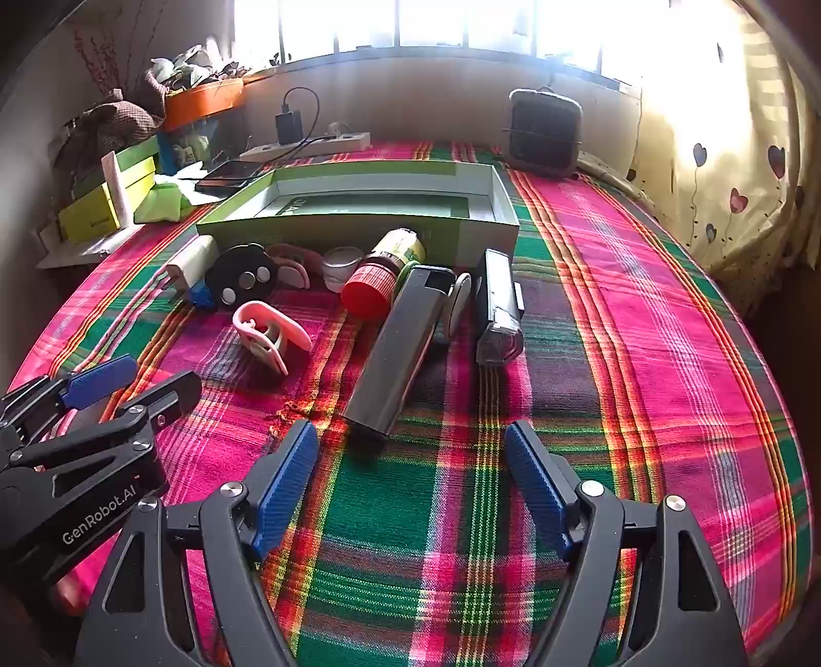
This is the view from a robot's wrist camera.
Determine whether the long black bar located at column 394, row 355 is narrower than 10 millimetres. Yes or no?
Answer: No
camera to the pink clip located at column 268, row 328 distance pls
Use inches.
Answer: Approximately 5.9 inches
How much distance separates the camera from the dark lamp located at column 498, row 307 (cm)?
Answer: Approximately 13.6 centimetres
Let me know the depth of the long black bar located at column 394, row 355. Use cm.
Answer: Approximately 12.7 centimetres
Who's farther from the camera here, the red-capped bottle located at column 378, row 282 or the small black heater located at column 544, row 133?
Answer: The small black heater
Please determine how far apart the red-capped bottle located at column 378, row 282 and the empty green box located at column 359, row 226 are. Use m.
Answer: Approximately 0.062 metres
